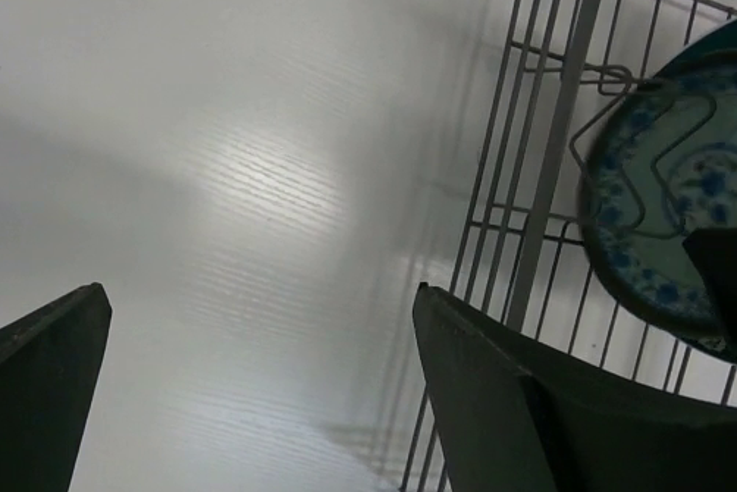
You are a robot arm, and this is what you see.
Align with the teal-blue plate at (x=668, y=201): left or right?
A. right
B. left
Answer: A
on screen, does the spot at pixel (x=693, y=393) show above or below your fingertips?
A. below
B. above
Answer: A
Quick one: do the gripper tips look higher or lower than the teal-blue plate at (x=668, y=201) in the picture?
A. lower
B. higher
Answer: A
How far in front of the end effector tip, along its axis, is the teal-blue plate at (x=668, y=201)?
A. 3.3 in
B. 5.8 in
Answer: B
